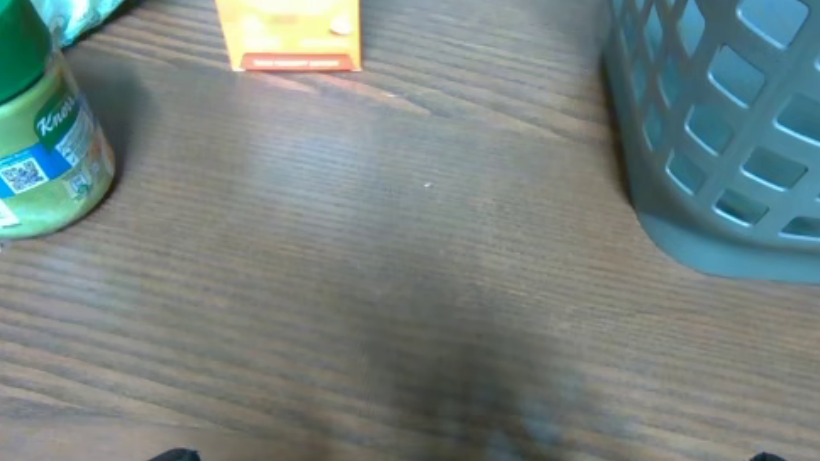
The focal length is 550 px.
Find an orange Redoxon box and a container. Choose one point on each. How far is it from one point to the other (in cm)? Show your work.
Orange Redoxon box: pixel (290, 21), depth ~ 27.0 cm
Container: pixel (810, 92), depth ~ 17.3 cm
Difference in the image plane ~ 20.9 cm
Depth difference = 27.0 - 17.3 = 9.7 cm
Total distance = sqrt(difference in the image plane**2 + depth difference**2) = sqrt(20.9**2 + 9.7**2) = 23.0 cm
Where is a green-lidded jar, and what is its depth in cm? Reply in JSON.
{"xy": [19, 168], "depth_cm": 19.2}
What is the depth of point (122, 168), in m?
0.24
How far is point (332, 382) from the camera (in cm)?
20.3
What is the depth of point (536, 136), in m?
0.29
